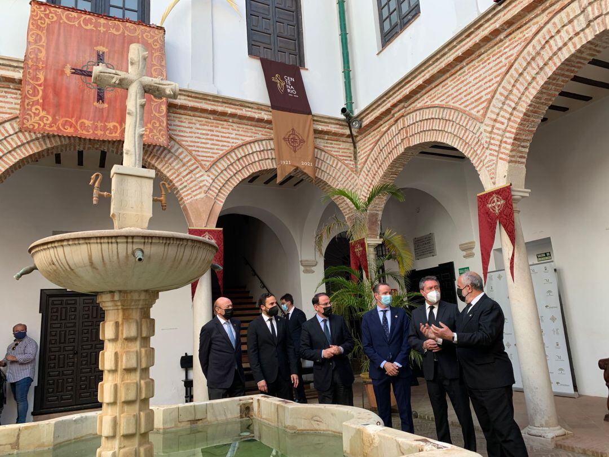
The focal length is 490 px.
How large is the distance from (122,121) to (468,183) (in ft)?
21.2

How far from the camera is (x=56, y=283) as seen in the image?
3215 mm

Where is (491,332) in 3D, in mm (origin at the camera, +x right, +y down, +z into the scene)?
(1374, 760, 3596)

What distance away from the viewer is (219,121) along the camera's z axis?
814 centimetres

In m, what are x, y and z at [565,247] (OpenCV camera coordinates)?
(4.13, 0.31, 7.75)

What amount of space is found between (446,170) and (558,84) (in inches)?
166

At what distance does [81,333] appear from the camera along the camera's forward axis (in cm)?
896

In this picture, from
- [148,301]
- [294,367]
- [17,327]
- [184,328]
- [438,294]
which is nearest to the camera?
[148,301]

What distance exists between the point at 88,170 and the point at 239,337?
5991 millimetres

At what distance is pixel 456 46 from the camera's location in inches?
273

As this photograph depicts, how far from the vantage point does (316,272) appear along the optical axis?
37.3 ft

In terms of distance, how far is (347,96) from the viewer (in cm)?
917

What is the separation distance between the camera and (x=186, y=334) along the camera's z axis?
376 inches

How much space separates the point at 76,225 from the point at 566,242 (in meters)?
8.56

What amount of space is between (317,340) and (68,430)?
7.89 ft

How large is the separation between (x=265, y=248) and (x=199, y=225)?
5.49 m

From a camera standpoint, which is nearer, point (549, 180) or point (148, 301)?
point (148, 301)

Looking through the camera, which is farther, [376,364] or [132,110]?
[376,364]

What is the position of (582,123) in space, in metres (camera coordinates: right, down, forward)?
(4.32, -1.63, 7.61)

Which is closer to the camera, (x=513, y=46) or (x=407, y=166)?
(x=513, y=46)

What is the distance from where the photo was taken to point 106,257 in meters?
2.85

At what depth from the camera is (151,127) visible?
288 inches

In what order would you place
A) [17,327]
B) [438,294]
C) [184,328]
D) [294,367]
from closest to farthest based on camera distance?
[438,294] < [294,367] < [17,327] < [184,328]
